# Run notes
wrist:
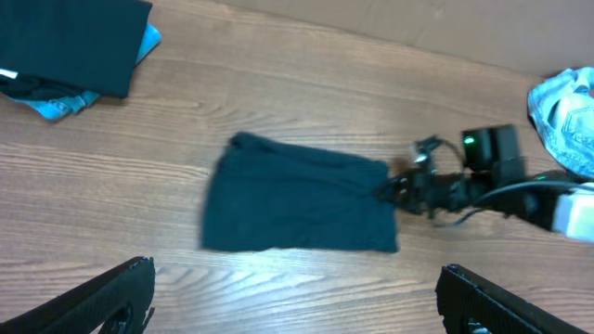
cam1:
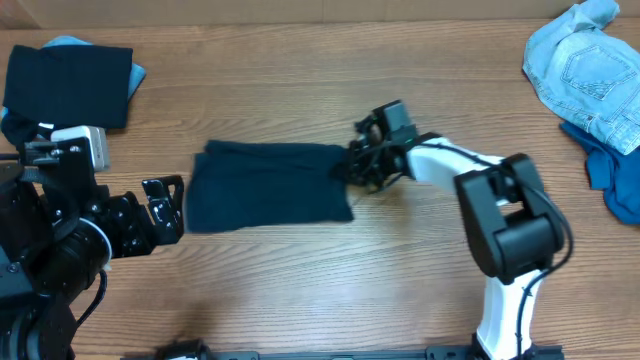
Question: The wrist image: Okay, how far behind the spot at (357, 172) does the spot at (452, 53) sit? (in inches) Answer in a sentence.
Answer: The spot at (452, 53) sits deeper in the scene than the spot at (357, 172), by 7.4 inches.

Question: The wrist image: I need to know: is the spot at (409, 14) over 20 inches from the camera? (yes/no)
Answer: yes

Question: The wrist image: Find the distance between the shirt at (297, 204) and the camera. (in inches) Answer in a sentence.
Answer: Along the camera's viewing axis, the shirt at (297, 204) is 20.2 inches out.

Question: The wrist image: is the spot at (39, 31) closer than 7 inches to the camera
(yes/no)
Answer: no

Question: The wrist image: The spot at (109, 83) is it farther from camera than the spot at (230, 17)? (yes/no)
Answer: no

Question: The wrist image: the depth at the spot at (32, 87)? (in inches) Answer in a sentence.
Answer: Looking through the camera, the spot at (32, 87) is about 16.4 inches away.

